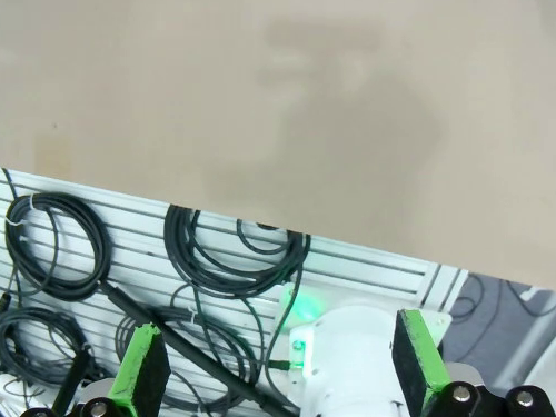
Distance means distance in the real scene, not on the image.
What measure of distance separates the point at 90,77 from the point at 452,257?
1.133 ft

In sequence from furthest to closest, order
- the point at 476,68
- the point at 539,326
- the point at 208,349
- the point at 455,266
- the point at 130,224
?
the point at 539,326, the point at 208,349, the point at 130,224, the point at 455,266, the point at 476,68

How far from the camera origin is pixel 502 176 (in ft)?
0.98

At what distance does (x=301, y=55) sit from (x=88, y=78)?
17.5 centimetres

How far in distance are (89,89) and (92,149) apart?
53 mm

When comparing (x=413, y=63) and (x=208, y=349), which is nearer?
(x=413, y=63)

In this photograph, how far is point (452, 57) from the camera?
0.884 feet

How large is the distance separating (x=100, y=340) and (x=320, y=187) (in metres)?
0.50

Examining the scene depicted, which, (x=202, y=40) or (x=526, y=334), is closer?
(x=202, y=40)

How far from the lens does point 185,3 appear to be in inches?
10.68

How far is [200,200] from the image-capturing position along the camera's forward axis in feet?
1.10

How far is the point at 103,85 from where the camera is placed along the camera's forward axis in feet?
0.98

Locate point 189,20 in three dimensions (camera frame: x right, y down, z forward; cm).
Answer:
(-6.5, -14.2, 27.6)

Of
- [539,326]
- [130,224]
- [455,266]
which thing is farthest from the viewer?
[539,326]

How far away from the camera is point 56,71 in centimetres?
29.7

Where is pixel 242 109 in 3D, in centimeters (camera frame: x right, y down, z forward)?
(-2.6, -7.5, 30.1)

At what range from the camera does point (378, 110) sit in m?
0.29

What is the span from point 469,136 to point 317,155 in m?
0.12

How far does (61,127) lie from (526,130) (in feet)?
1.29

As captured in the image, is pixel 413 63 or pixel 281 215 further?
pixel 281 215

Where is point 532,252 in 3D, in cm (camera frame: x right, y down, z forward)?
(23.7, 3.8, 32.3)

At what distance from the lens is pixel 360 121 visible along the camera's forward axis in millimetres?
296

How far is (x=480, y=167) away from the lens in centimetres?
29.9
